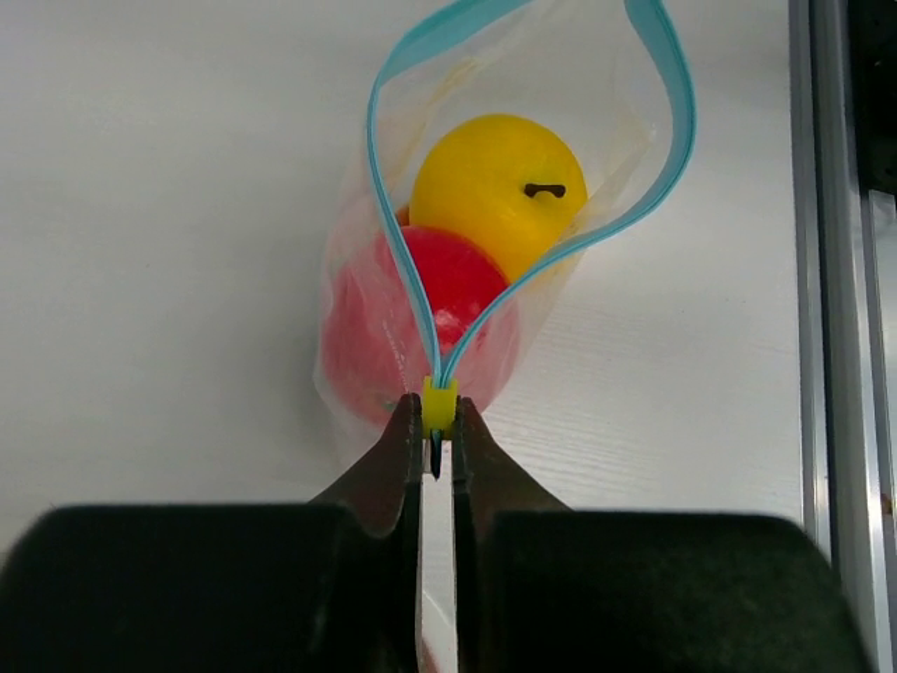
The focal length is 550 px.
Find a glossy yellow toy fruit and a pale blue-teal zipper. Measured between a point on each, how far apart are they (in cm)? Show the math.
Glossy yellow toy fruit: pixel (499, 182), depth ~ 22.1 cm
Pale blue-teal zipper: pixel (440, 28), depth ~ 36.0 cm
Difference in the image plane ~ 14.6 cm
Depth difference = 36.0 - 22.1 = 13.9 cm
Distance = sqrt(difference in the image plane**2 + depth difference**2) = sqrt(14.6**2 + 13.9**2) = 20.2 cm
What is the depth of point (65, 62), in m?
0.311
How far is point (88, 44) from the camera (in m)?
0.317
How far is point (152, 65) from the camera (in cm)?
32.0
